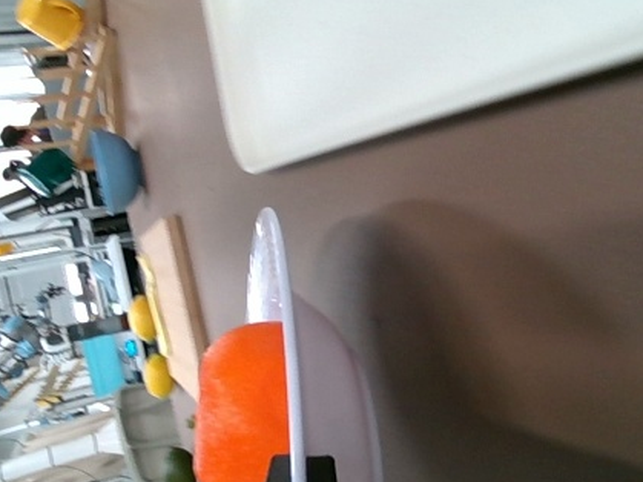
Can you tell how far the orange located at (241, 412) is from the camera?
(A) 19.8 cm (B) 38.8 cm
(A)
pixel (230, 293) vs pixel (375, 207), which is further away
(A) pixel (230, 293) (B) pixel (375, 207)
(A)
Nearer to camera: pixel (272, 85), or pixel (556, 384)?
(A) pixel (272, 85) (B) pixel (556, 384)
(B)
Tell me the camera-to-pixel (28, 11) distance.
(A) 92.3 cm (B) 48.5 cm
(A)
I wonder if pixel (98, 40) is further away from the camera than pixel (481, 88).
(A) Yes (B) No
(A)
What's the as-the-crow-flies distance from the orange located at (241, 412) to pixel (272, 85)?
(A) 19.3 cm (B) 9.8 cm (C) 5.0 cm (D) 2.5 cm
(A)
